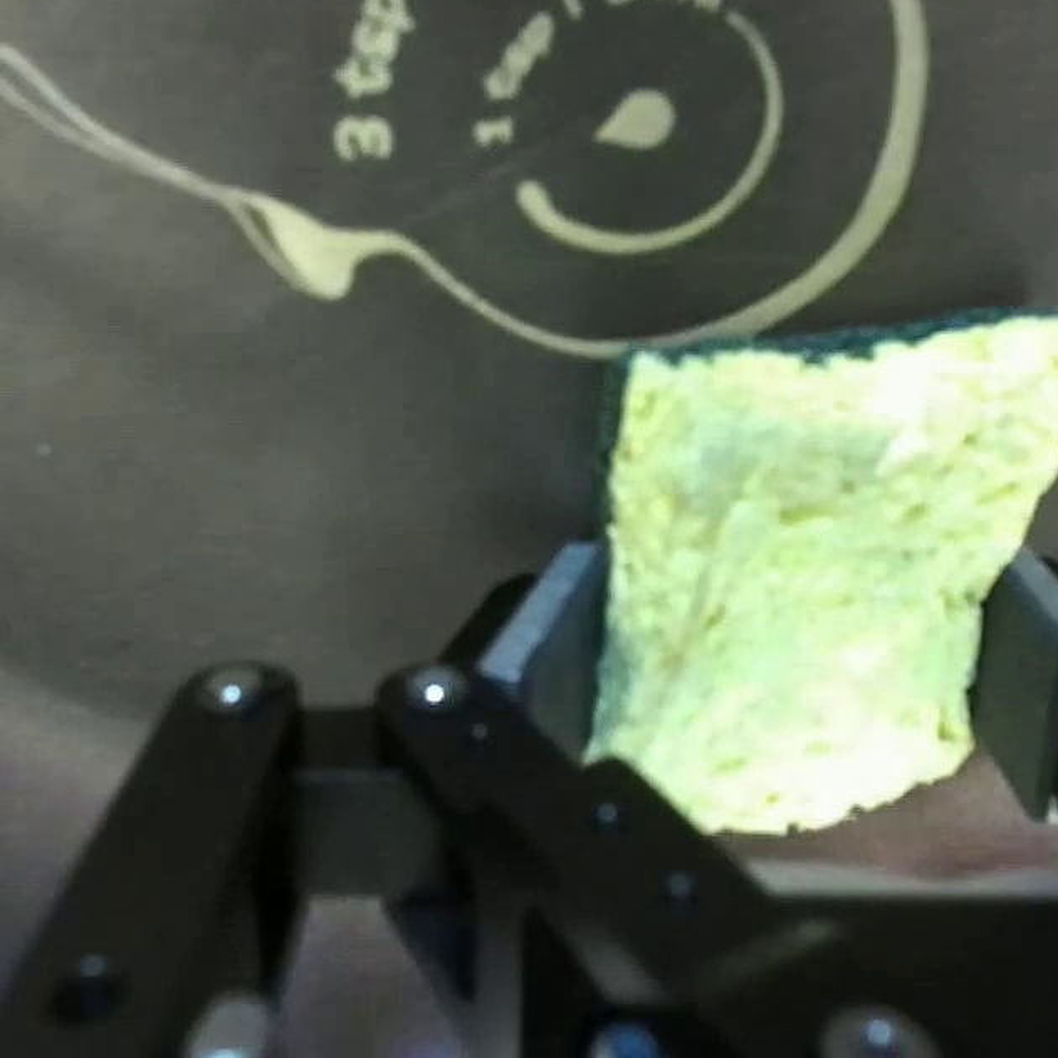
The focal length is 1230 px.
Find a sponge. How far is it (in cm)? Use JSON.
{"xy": [832, 467], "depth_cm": 13.7}
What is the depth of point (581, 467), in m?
0.155
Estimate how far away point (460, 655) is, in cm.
12.9
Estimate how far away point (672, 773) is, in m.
0.101
